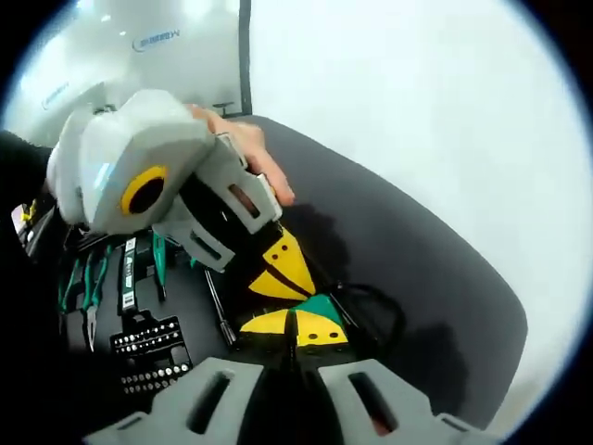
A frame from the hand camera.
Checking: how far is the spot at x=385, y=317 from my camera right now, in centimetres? approx. 14.2 centimetres
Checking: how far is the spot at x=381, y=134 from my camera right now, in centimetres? approx. 32.8 centimetres
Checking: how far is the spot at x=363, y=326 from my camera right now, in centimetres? approx. 13.5 centimetres
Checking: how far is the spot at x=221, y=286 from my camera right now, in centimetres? approx. 15.4 centimetres
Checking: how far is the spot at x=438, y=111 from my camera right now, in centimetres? approx. 20.3 centimetres
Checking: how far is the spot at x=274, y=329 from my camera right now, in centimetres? approx. 8.1 centimetres
